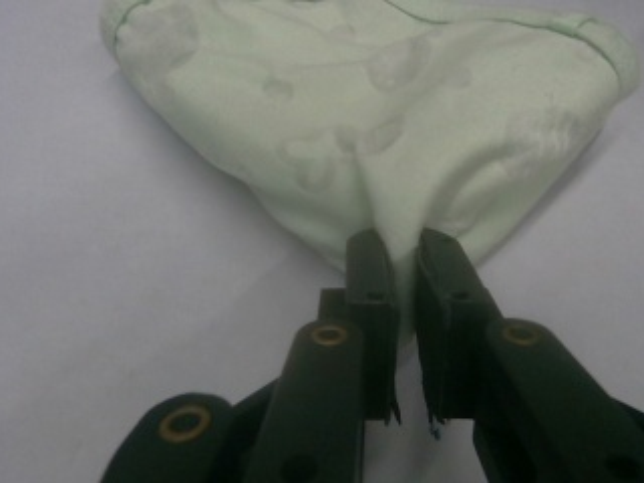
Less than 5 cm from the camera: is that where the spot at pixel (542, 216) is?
No
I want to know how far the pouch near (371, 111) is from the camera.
10.2 cm
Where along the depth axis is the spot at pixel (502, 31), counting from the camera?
10.4 cm
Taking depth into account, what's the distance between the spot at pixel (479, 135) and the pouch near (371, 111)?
2.6 cm
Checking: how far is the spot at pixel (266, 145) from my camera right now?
9.8 cm
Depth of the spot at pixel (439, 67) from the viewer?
10.3 cm
